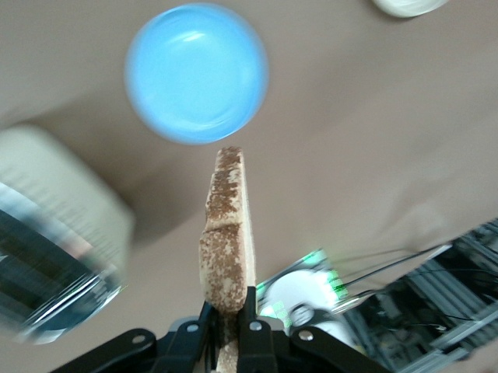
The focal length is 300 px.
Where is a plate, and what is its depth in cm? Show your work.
Pixel: (196, 70)
Edge pixels: (132, 105), (260, 41)
Apparent size = √((260 − 132)² + (105 − 41)²) = 143 px
True size ≈ 22.7 cm
Depth = focal length × true size ÷ apparent size = 300 × 22.7 ÷ 143 = 47.6 cm
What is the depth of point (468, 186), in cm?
73.8
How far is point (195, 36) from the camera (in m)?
0.445
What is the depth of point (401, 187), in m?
0.686
